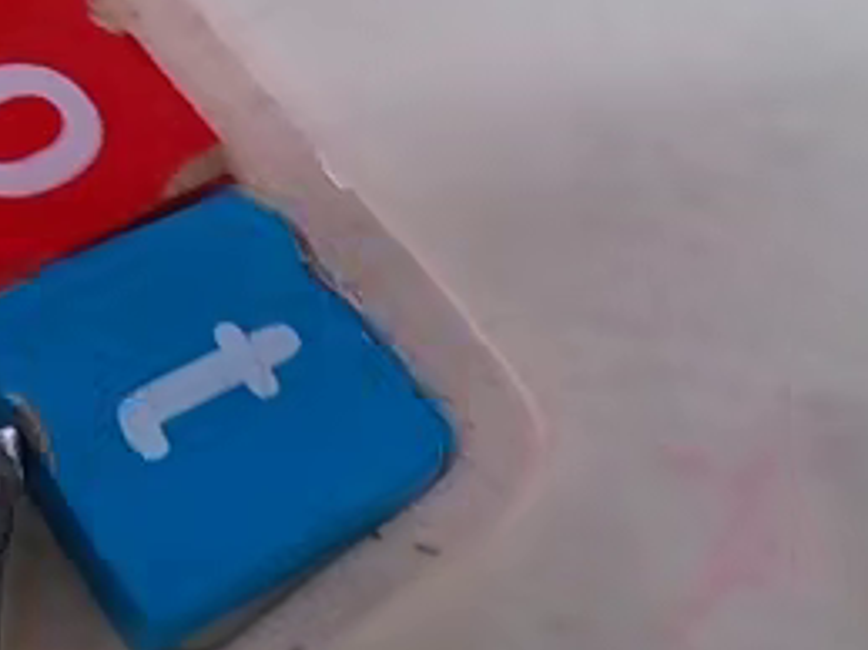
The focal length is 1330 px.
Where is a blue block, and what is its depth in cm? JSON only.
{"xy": [222, 423], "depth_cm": 10.5}
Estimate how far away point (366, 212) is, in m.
0.129
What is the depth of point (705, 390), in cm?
12.6
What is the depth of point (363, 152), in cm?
13.2
